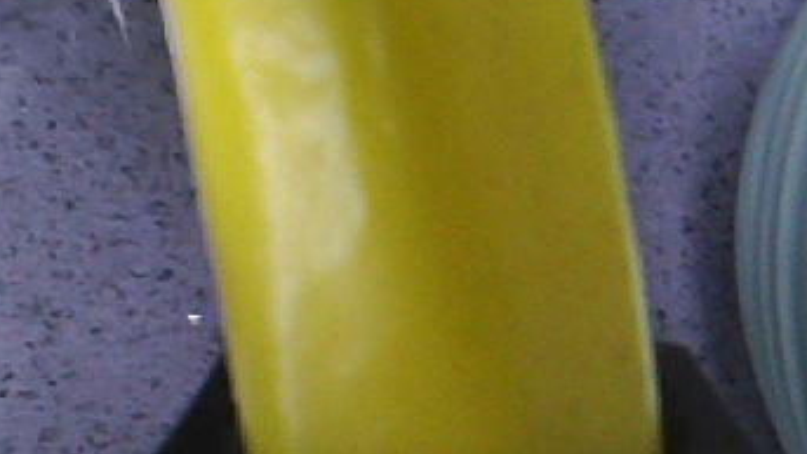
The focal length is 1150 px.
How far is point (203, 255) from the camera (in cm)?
24.4
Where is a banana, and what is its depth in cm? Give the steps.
Location: (401, 116)
Edge pixels: (194, 162), (592, 32)
Apparent size = sqrt((592 - 194)**2 + (162 - 32)**2) = 419 px
Actual size ~ 3.0 cm
Distance from the camera = focal length * actual size / apparent size = 1150 * 3.0 / 419 = 8.2 cm
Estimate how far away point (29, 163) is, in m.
0.23
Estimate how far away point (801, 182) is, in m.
0.19
